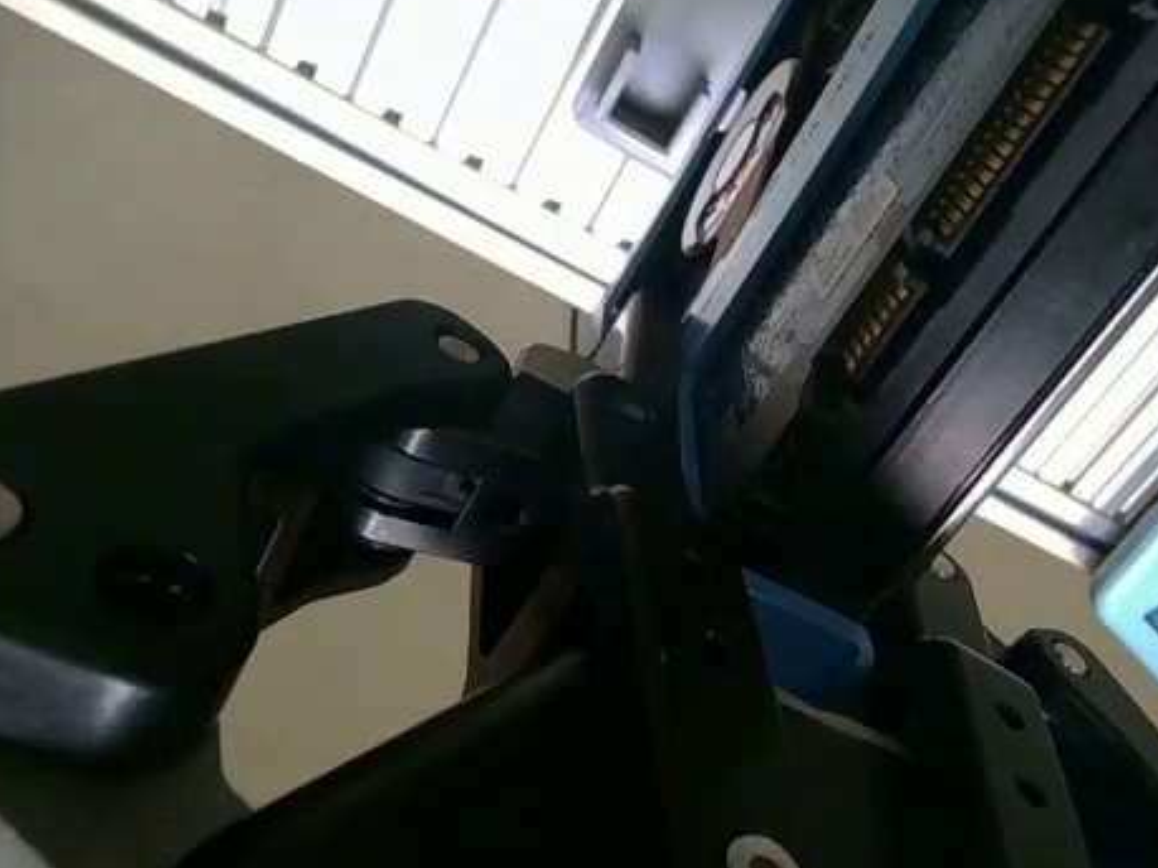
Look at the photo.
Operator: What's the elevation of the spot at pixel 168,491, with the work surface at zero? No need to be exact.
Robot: 40 centimeters
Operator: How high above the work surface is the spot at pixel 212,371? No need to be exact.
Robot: 38 centimeters
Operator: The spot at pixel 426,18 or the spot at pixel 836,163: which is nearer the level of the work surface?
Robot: the spot at pixel 426,18
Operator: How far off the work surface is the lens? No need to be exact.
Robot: 46 centimeters
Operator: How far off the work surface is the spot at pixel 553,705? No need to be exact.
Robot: 40 centimeters
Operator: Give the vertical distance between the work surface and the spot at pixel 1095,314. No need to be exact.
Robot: 37 centimeters
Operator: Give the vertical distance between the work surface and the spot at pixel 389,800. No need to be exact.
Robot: 41 centimeters
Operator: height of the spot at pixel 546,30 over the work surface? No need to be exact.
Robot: 0 centimeters
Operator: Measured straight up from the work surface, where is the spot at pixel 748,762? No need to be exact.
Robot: 41 centimeters
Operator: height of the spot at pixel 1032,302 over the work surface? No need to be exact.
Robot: 37 centimeters
